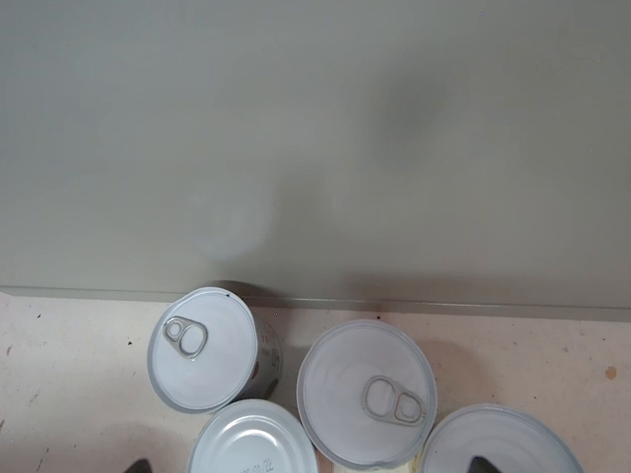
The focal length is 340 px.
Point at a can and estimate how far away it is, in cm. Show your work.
Pixel: (366, 381)
Opposite edges: (297, 399), (435, 390)
Apparent size = √((435 - 297)² + (399 - 390)²) = 138 px
Real size ≈ 7.5 cm
Depth = focal length × real size / apparent size = 340 × 7.5 / 138 = 18.5 cm
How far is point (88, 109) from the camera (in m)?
0.107
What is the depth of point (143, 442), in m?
0.266
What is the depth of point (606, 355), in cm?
22.1
